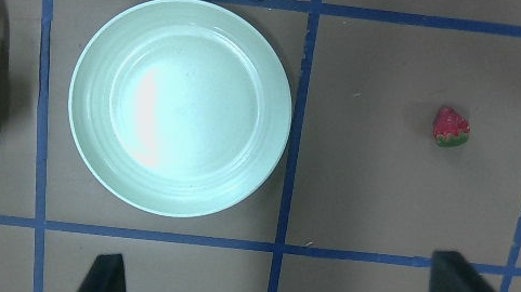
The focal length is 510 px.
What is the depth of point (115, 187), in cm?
46.5
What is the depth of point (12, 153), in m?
0.480
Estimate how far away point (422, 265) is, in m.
0.516
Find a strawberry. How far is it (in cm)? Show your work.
Location: (452, 128)
Edges: (451, 107), (451, 146)
Span in the image = 146 - 107 = 39 px
True span ≈ 3.6 cm
Depth = focal length * true span / span in the image = 510 * 3.6 / 39 = 47.1 cm
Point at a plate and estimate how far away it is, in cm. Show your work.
Location: (180, 101)
Edges: (80, 57), (279, 157)
Span in the image = sqrt((279 - 80)^2 + (157 - 57)^2) = 223 px
True span ≈ 19.6 cm
Depth = focal length * true span / span in the image = 510 * 19.6 / 223 = 44.8 cm
